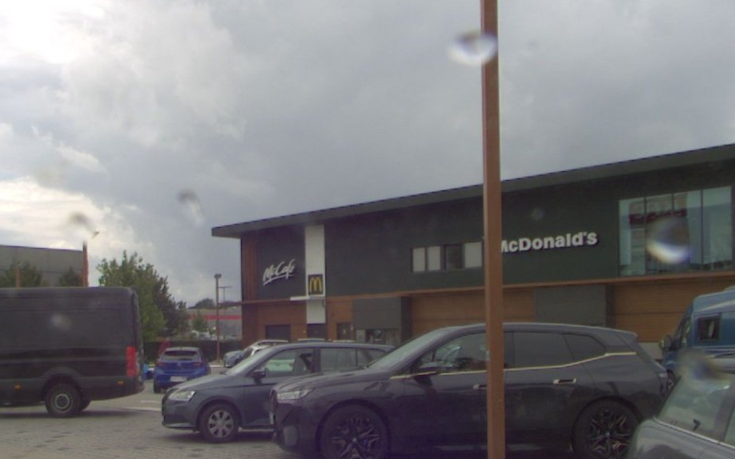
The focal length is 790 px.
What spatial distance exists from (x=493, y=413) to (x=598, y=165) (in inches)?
1345

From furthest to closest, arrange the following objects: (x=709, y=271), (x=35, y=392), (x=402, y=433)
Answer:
(x=709, y=271) > (x=35, y=392) > (x=402, y=433)

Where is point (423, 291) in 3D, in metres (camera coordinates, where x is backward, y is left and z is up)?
(-45.66, -3.12, -3.44)

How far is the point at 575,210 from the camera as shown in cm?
4272

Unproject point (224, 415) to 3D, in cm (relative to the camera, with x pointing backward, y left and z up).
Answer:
(-1127, 210, -263)

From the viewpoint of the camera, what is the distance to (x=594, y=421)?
9.54 metres

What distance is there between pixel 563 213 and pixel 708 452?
130ft

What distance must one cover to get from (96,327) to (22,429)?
9.98 feet

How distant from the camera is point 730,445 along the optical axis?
436cm

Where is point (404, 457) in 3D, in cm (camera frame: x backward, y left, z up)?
(-1007, -48, -281)

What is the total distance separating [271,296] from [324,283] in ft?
15.4

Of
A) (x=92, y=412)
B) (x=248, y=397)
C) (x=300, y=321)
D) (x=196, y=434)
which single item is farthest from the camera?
(x=300, y=321)

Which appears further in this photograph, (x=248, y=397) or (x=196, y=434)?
(x=196, y=434)

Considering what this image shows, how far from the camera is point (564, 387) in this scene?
9362 mm

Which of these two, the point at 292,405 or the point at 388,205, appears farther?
the point at 388,205

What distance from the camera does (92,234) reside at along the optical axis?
101ft

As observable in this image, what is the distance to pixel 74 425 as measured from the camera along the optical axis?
1339cm

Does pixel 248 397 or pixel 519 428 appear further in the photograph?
pixel 248 397

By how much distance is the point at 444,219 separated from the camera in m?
47.1

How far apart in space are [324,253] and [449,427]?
143 feet

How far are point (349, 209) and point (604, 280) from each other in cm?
1572

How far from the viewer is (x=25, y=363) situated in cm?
1489

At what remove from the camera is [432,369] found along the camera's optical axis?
356 inches
